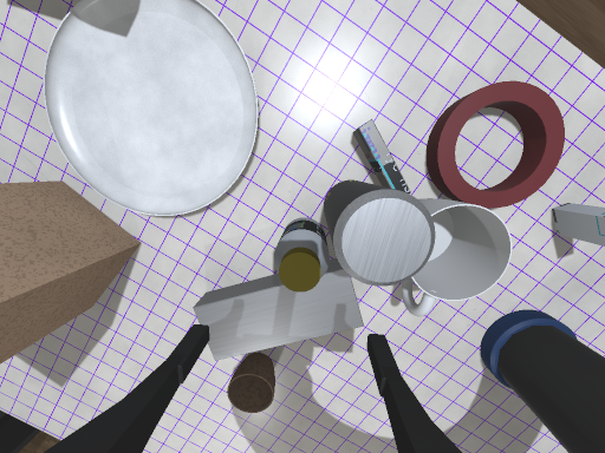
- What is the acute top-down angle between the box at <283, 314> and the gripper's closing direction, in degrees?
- Approximately 18°
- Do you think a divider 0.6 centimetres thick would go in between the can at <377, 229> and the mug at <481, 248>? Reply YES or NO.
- YES
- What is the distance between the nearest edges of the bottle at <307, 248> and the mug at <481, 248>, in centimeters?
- Approximately 5.7 centimetres
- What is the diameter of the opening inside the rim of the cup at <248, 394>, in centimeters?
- Approximately 4.6 centimetres
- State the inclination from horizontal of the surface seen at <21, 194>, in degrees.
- Approximately 90°
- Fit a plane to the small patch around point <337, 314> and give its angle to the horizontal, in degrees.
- Approximately 0°
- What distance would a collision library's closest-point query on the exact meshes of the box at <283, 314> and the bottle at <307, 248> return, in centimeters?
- Approximately 0.7 centimetres
